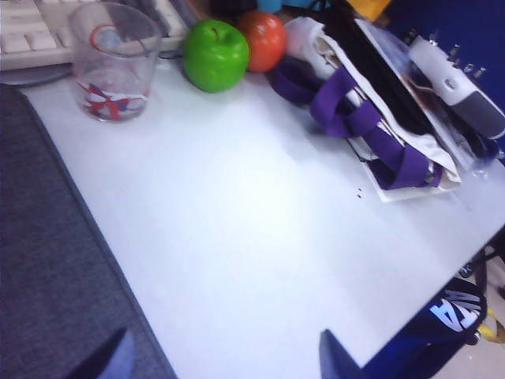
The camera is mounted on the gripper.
Relative to the hand, does the green apple located at <216, 49> fall on the left or right?
Answer: Left.
Vertically, in the gripper's view, how far is the green apple located at <216, 49> from the jaws' center line?
Answer: 2.2 centimeters up.
How far in the gripper's pointing direction does the green apple located at <216, 49> lie beyond the fingertips?
Answer: 37.2 centimeters.
